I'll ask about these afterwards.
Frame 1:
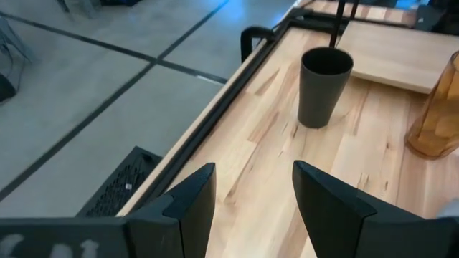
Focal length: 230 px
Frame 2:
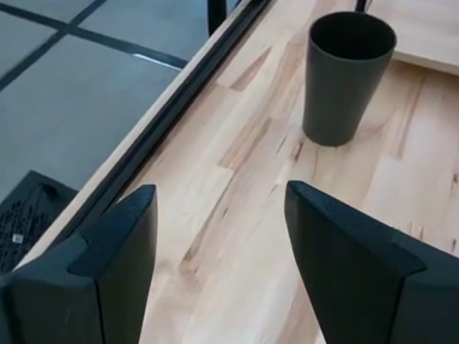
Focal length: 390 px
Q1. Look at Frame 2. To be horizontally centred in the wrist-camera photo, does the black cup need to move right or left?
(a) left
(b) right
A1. a

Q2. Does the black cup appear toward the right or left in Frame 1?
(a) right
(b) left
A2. a

